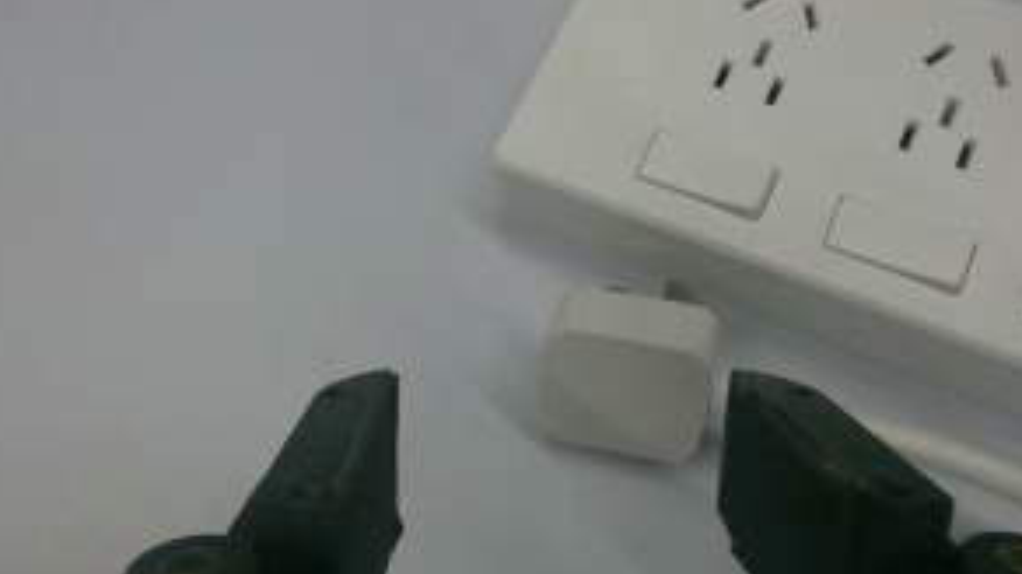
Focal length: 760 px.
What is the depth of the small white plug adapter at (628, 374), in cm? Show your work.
Real size ~ 3.6 cm
Edge pixels: (613, 453), (644, 295)
Apparent size = sqrt((644 - 613)**2 + (453 - 295)**2) = 161 px
Depth = focal length * real size / apparent size = 760 * 3.6 / 161 = 17.0 cm
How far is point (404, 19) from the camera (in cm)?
22.8
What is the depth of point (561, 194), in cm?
17.9
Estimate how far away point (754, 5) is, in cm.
18.6
